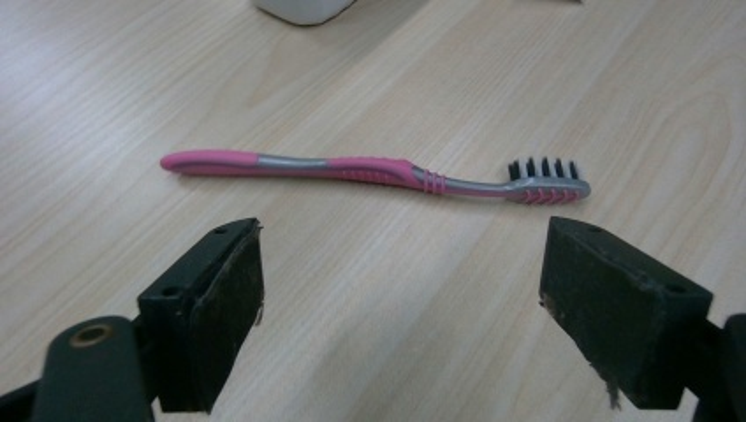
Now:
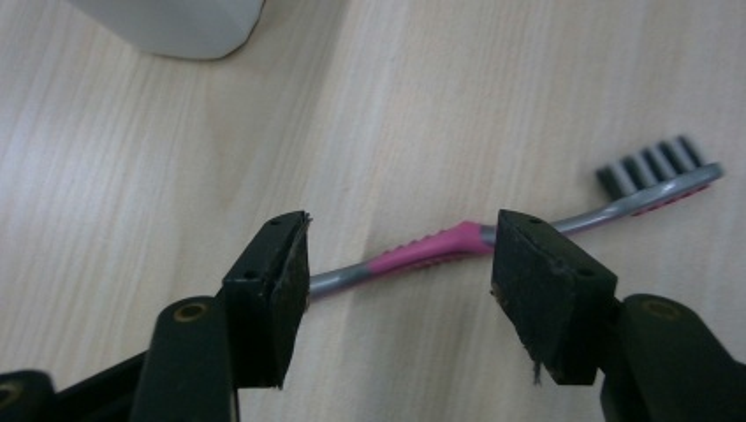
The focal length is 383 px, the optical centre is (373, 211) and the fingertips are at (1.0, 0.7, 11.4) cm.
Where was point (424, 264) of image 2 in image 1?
[364, 177]
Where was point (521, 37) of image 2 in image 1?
[498, 82]
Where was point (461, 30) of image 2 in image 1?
[462, 66]
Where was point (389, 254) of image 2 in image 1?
[343, 159]
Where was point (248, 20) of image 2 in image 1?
[330, 11]
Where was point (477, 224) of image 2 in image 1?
[412, 164]
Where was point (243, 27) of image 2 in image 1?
[325, 12]
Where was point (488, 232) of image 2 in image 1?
[417, 171]
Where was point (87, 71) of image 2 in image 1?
[209, 3]
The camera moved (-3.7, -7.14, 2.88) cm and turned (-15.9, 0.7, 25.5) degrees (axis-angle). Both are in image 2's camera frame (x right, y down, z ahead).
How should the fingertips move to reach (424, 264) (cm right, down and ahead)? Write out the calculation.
In image 1: (364, 177)
Lens distortion: small
Corrected for the turn = (364, 177) rotated by (15.9, -0.7, -25.5) degrees = (320, 77)
Disparity in y = 77 - 264 = -187 px
Pixels from centre = 77 - 211 = -134 px
Depth = (focal length · move down - pixels from centre · move ahead) / disparity = (383 · (-7.14) - (-134) · 2.88) / (-187) = (-2734.62 - (-385.92)) / (-187) = -2348.7 / (-187) = 12.6 cm
Right of the camera = (x - centre x) · depth / focal length = (424 - 373) · 12.6 / 383 = 1.7 cm
Down from the camera = (y - centre y) · depth / focal length = (264 - 211) · 12.6 / 383 = 1.7 cm
From the fingertips = (right, down, depth) - fingertips = (1.7, 1.7, 12.6) - (1.0, 0.7, 11.4) = (0.7, 1.0, 1.2) cm
Would closing now pinch that exact spot? maybe
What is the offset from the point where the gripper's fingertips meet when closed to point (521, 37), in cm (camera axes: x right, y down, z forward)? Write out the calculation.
In image 1: (498, 82)
Lens distortion: small
Corrected for the turn = (498, 82) rotated by (15.9, -0.7, -25.5) degrees = (409, -99)
Disparity in y = -99 - 37 = -136 px
Pixels from centre = -99 - 211 = -310 px
Depth = (focal length · move down - pixels from centre · move ahead) / disparity = (383 · (-7.14) - (-310) · 2.88) / (-136) = (-2734.62 - (-892.8)) / (-136) = -1841.82 / (-136) = 13.5 cm
Right of the camera = (x - centre x) · depth / focal length = (521 - 373) · 13.5 / 383 = 5.2 cm
Down from the camera = (y - centre y) · depth / focal length = (37 - 211) · 13.5 / 383 = -6.1 cm
From the fingertips = (right, down, depth) - fingertips = (5.2, -6.1, 13.5) - (1.0, 0.7, 11.4) = (4.2, -6.8, 2.1) cm
Would closing now pinch that exact spot? no
